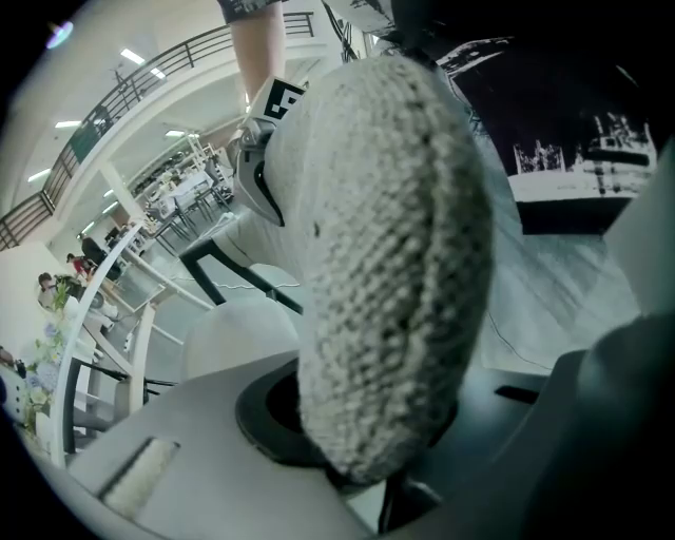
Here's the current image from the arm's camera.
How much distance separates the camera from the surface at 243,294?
106.5 cm
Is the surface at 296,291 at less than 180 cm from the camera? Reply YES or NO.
YES
